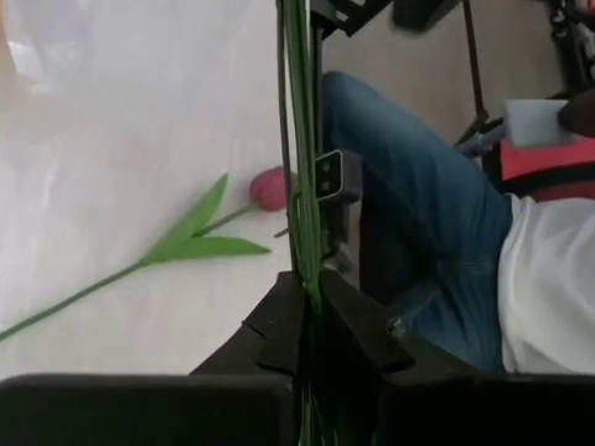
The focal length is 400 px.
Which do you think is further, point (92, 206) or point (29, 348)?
point (92, 206)

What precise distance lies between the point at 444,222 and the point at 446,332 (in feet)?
0.69

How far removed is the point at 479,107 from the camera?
7.286ft

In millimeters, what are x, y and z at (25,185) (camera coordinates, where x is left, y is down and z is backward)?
(185, -26, -259)

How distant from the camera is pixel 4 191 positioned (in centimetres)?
25.1

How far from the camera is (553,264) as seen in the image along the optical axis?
30.20 inches

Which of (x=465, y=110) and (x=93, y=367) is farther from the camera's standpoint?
(x=465, y=110)

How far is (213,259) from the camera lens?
1.060ft

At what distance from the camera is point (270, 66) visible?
40.4 centimetres

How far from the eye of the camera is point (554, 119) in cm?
81.3

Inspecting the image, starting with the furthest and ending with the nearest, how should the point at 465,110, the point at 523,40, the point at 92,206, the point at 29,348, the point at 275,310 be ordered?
1. the point at 523,40
2. the point at 465,110
3. the point at 92,206
4. the point at 29,348
5. the point at 275,310

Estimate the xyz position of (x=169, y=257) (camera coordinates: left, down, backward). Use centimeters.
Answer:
(9.6, 2.5, -29.4)

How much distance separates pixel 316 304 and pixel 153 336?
226mm

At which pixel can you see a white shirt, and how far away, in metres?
(564, 309), 0.744 metres

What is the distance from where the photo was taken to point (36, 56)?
0.28 metres

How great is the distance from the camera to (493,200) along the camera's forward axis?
0.82m

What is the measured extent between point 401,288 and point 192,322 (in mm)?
667

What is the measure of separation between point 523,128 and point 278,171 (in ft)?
2.08
